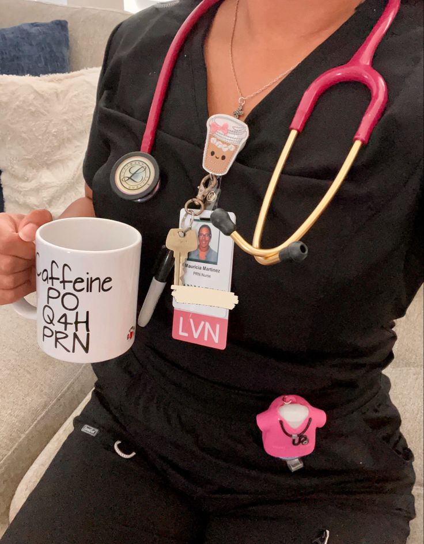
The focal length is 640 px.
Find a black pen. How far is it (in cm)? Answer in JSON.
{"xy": [156, 285], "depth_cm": 56.6}
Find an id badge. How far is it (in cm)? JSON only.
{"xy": [208, 277], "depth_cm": 55.3}
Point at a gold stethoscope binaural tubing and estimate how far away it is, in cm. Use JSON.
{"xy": [268, 199], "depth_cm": 51.1}
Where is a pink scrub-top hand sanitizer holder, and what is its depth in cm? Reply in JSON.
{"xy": [290, 429], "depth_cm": 56.8}
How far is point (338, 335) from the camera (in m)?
0.568
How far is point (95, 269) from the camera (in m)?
0.485
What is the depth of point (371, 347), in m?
0.601
